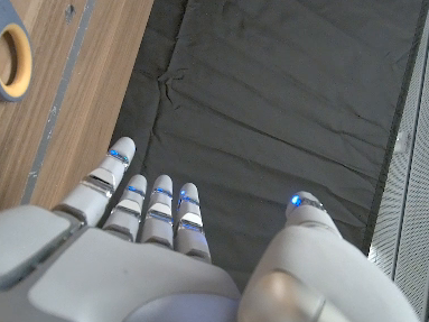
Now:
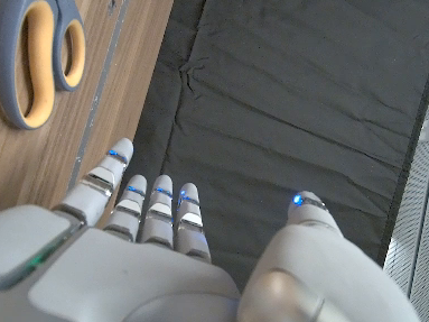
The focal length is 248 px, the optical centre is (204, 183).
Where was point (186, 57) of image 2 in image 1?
[165, 67]
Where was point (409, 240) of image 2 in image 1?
[388, 248]
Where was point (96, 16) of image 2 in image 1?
[50, 22]
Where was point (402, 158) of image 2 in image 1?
[379, 169]
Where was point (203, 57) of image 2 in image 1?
[182, 68]
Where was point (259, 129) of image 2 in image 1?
[239, 140]
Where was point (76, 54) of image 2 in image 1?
[21, 62]
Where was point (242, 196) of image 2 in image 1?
[222, 208]
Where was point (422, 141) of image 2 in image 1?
[398, 152]
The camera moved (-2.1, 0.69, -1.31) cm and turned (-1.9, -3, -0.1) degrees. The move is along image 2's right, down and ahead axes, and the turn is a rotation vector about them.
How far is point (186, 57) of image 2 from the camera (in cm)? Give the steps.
Same point in image 1: (165, 67)
Lens distortion: small, but non-square pixels can throw off triangulation
Depth ≈ 64.8 cm
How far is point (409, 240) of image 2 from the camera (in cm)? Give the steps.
Same point in image 1: (388, 248)
Lens distortion: small, but non-square pixels can throw off triangulation
Depth ≈ 147.0 cm
